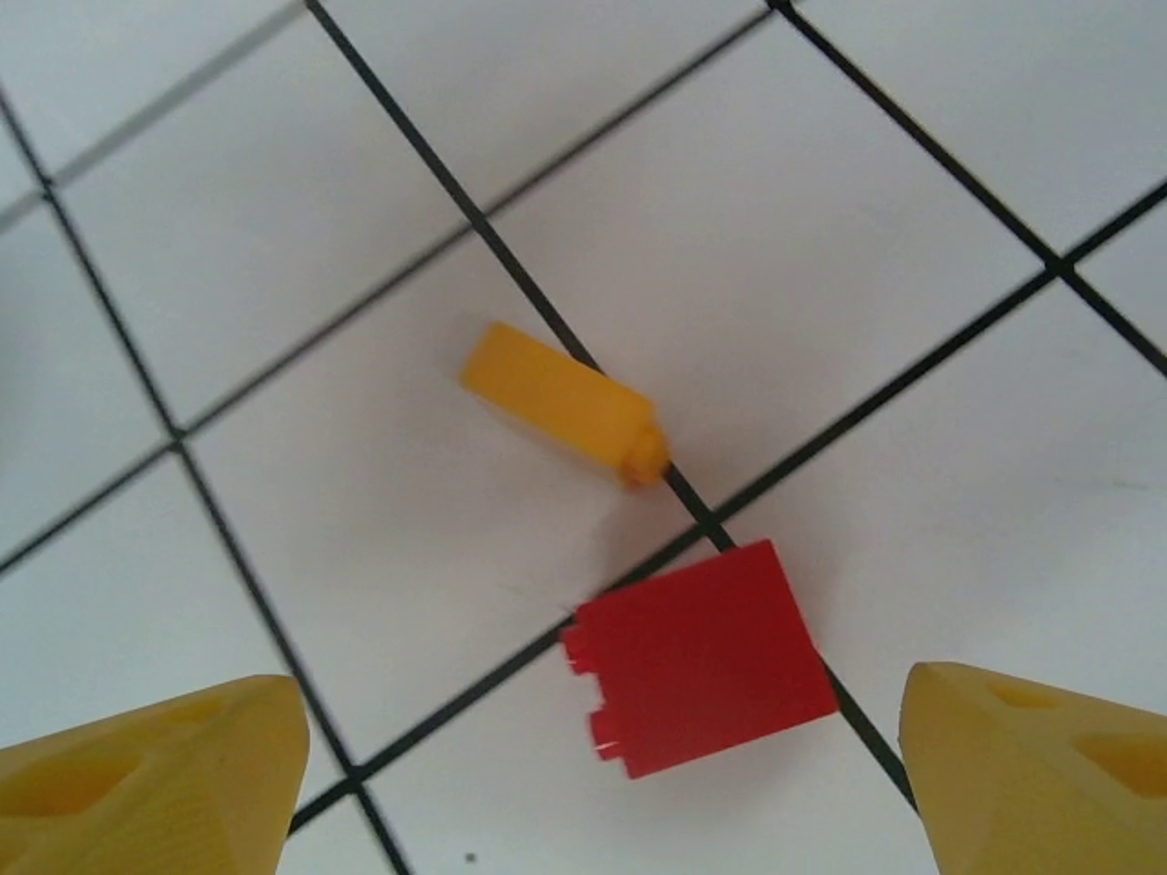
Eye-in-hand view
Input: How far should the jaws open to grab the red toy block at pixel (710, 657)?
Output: 38 millimeters
